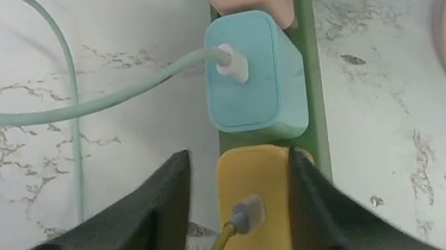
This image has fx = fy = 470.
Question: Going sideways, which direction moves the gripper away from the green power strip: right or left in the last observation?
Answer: left

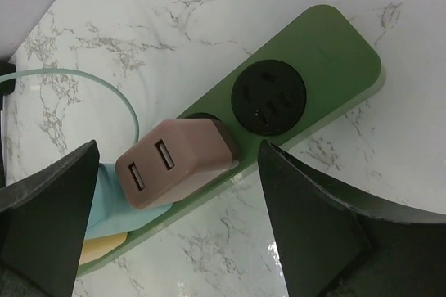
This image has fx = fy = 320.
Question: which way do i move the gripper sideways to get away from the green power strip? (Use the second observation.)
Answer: left

